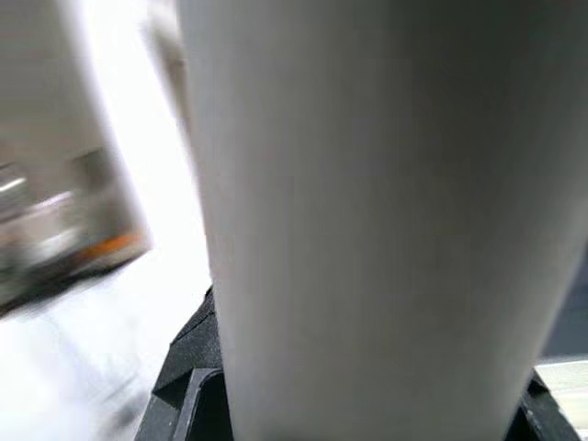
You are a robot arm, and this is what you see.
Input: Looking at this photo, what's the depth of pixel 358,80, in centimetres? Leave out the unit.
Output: 3.7
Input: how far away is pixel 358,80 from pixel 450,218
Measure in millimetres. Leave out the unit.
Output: 18
